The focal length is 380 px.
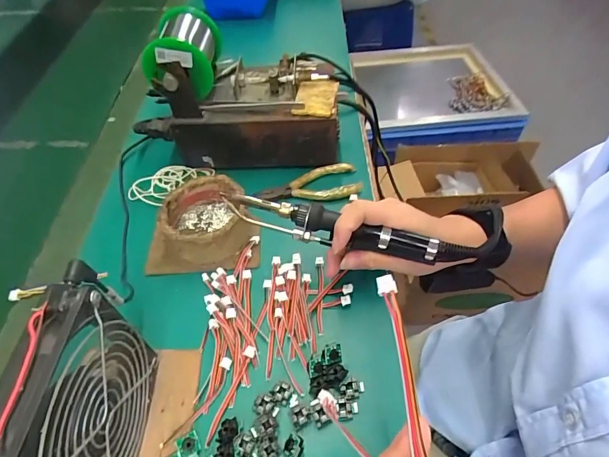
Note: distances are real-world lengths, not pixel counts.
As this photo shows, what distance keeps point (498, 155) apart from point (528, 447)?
92.6cm

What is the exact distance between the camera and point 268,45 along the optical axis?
35.02 inches

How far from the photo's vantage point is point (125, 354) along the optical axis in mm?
255

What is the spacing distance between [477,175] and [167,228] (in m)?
0.95

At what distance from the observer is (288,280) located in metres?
0.34

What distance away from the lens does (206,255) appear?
1.197ft

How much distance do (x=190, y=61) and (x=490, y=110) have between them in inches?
39.54

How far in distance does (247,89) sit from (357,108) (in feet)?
0.54

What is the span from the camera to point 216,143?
425 millimetres

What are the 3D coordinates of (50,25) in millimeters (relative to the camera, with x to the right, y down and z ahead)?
(-558, -446, 843)

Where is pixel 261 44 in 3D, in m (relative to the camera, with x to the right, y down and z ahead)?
(-0.098, -0.414, 0.864)

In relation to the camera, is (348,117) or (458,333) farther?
(348,117)

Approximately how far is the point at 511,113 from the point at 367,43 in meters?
0.78

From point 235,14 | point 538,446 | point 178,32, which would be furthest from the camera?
point 235,14

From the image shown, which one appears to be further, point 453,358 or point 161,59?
point 453,358

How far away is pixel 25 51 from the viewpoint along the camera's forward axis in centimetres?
87.2

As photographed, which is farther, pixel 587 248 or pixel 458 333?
pixel 458 333

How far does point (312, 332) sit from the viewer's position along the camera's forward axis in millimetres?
320

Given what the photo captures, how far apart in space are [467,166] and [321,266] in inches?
33.01

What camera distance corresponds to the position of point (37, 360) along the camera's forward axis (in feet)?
0.64

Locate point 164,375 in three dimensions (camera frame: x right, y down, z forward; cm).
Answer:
(-11.2, 11.8, 30.6)

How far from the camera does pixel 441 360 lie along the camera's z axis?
45.2 cm

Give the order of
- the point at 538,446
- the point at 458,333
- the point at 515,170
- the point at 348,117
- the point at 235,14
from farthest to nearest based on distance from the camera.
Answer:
the point at 515,170 > the point at 235,14 > the point at 348,117 > the point at 458,333 > the point at 538,446
